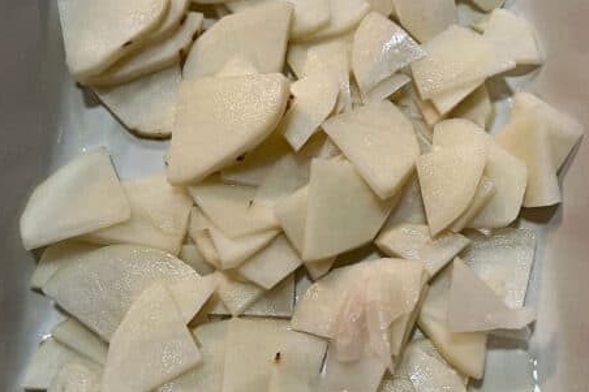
**How much distance separates the camera from the sliced potato at (x=74, y=201)?
a) 45.3 cm
b) 87.5 cm**
a

**Figure out the length of the sliced potato at (x=74, y=201).
a) 4.4 cm
b) 6.8 cm**
a

